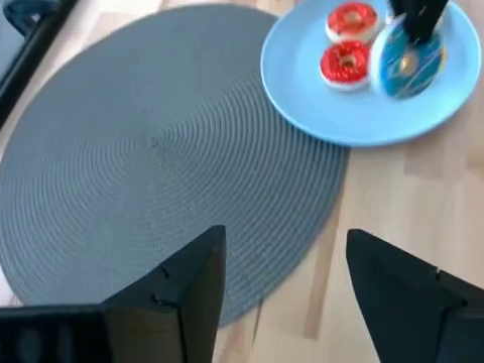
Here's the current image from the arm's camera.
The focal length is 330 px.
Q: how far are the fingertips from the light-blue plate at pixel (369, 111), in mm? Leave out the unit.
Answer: 208
